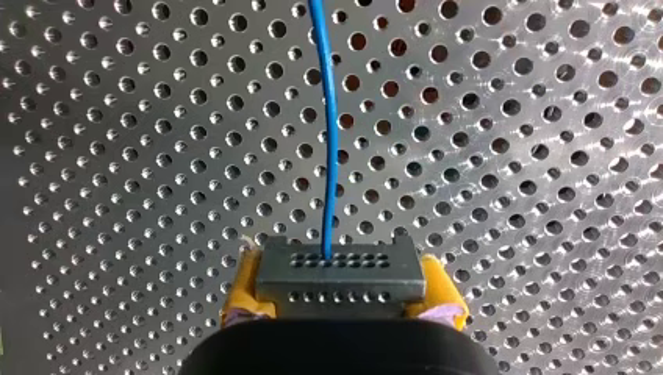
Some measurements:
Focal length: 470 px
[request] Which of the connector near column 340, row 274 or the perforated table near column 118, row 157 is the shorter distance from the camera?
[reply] connector
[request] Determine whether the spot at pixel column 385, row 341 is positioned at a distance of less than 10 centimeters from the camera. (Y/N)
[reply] Y.
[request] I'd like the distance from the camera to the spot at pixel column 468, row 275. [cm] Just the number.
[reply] 27.8
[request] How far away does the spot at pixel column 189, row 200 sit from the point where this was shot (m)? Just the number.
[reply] 0.280
